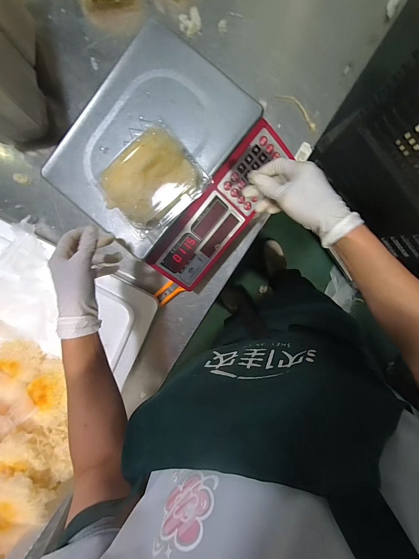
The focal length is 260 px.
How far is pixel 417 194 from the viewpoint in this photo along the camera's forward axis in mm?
487

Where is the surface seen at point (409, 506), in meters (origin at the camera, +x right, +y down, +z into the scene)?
(0.119, 0.134, 0.154)

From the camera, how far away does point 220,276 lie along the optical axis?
52.1 cm

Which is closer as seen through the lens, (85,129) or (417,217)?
(85,129)

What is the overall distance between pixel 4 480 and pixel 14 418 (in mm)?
97

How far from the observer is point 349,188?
2.109 ft

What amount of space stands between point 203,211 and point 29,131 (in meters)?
0.36

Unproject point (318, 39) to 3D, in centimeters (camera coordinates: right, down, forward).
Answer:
(19.7, -43.4, 47.0)

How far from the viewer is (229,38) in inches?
18.98

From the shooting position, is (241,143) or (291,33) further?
(291,33)

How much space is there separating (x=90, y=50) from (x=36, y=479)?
80.3 cm

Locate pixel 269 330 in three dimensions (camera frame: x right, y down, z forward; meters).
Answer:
(0.104, 0.088, 0.453)

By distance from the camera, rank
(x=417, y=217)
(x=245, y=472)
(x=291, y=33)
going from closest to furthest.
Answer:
(x=245, y=472), (x=291, y=33), (x=417, y=217)

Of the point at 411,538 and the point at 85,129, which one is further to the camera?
the point at 85,129

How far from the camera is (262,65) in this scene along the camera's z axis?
48.1 centimetres

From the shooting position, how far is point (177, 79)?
38.8 cm

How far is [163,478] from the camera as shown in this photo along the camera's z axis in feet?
0.76

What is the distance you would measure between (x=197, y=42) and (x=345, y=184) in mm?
446

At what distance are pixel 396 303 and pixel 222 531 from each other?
11.03 inches

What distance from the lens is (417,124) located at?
39.4 centimetres

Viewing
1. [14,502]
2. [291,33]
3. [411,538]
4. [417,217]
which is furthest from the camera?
[417,217]

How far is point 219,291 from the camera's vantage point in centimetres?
52.5

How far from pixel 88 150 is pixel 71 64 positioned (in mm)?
247
